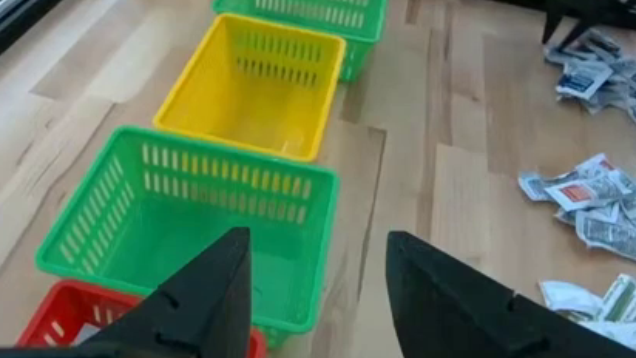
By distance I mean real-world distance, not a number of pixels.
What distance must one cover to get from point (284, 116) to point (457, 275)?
0.360m

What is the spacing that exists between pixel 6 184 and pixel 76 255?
11.4cm

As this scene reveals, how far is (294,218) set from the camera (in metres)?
0.351

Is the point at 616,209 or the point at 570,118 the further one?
the point at 570,118

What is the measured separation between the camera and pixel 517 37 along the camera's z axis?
57.3 centimetres

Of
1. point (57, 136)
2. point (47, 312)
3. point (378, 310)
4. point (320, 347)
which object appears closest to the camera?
point (47, 312)

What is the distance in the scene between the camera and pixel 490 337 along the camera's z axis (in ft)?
0.219

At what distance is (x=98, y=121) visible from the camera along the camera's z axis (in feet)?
1.313

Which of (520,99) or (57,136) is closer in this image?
(57,136)

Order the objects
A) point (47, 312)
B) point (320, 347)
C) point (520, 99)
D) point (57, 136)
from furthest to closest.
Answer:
1. point (520, 99)
2. point (57, 136)
3. point (320, 347)
4. point (47, 312)

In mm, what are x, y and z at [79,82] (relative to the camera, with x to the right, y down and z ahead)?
(-213, -86, 428)

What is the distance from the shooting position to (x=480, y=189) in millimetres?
412

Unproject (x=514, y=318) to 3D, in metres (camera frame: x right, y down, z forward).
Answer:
(0.026, 0.019, 0.070)

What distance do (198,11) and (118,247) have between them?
0.301 metres

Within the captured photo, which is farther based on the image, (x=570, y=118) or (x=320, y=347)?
(x=570, y=118)

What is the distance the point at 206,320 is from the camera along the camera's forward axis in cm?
6.5

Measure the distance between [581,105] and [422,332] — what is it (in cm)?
49.0

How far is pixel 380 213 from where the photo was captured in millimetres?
381

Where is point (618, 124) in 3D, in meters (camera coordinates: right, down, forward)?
(0.284, -0.053, 0.494)

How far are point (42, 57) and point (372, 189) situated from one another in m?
0.325

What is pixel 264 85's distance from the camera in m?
0.454

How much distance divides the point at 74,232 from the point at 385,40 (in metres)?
0.375

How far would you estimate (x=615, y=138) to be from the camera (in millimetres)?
479
